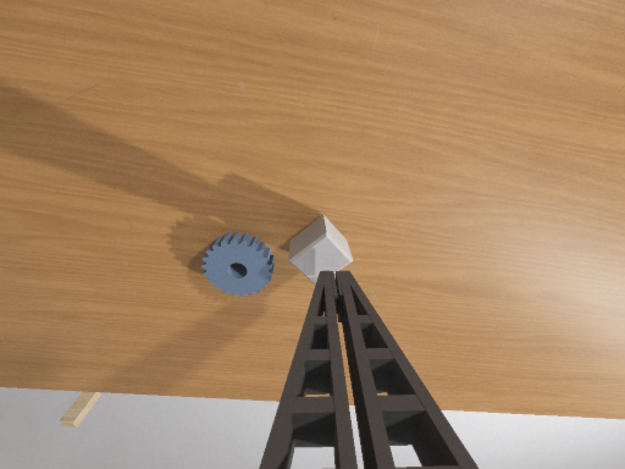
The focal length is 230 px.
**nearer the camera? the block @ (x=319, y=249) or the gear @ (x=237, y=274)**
block

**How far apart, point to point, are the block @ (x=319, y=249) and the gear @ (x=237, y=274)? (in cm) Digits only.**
5.7

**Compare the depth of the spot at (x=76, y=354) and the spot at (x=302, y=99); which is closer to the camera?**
spot at (x=302, y=99)

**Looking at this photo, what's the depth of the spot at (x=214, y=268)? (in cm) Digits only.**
12.8

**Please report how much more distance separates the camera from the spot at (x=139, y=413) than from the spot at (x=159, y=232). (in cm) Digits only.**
126.9

